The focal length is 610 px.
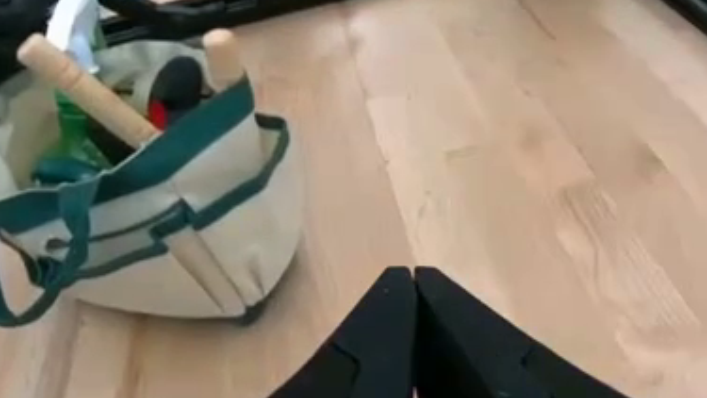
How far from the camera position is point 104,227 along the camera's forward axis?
30.9 cm

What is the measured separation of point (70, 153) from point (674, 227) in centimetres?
37.3

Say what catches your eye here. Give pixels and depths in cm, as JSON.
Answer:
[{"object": "green spray bottle", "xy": [76, 27], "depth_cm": 36.1}]

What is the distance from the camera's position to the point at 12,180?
1.090ft

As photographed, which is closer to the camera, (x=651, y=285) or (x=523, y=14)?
(x=651, y=285)

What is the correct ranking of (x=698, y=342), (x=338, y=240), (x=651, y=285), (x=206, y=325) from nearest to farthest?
1. (x=698, y=342)
2. (x=651, y=285)
3. (x=206, y=325)
4. (x=338, y=240)

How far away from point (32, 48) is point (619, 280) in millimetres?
348

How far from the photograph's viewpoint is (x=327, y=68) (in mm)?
608

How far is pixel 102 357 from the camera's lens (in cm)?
39.9

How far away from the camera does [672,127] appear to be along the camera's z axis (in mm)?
454

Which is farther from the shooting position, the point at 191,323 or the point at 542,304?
the point at 191,323

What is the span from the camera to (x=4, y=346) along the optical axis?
0.42 meters

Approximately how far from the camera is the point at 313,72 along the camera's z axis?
24.00 inches

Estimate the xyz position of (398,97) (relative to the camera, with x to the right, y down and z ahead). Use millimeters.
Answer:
(41, -92, 549)

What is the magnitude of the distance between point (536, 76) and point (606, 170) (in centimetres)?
13.2

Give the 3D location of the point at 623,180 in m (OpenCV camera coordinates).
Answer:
(0.188, -0.013, 0.425)

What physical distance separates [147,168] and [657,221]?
313 mm

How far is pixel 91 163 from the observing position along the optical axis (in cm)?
33.5
